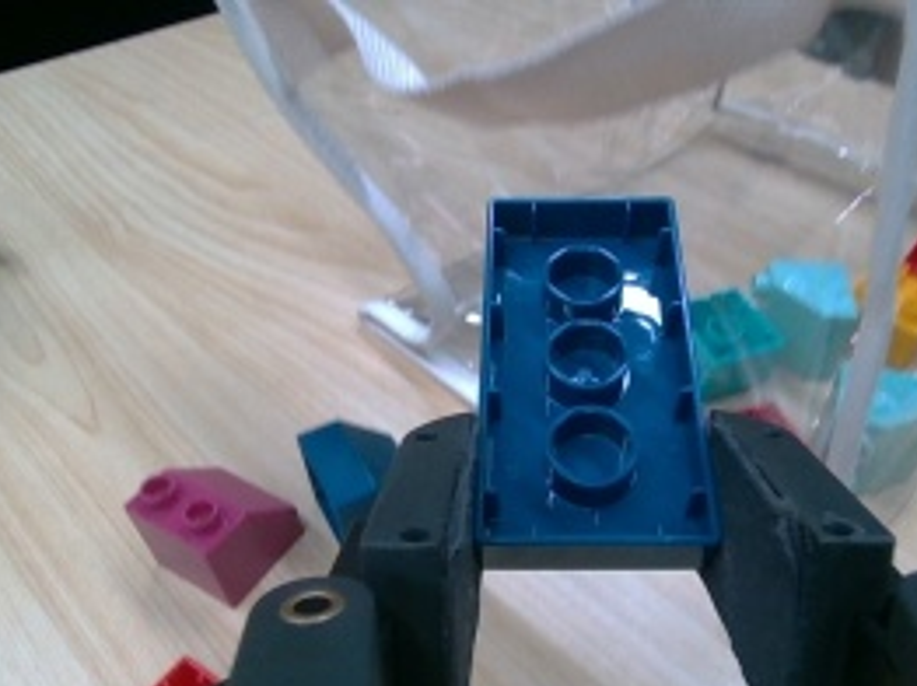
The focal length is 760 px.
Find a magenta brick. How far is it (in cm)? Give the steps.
Pixel: (215, 526)
Opposite edges: (141, 487), (272, 561)
Apparent span = √((272 - 141)² + (561 - 487)²) = 150 px
Physical span ≈ 4.1 cm
Depth = focal length × physical span / apparent span = 760 × 4.1 / 150 = 20.8 cm
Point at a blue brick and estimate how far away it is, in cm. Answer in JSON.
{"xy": [596, 498], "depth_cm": 9.4}
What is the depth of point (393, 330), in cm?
28.8
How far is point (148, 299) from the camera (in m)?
0.314
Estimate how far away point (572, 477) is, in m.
0.092
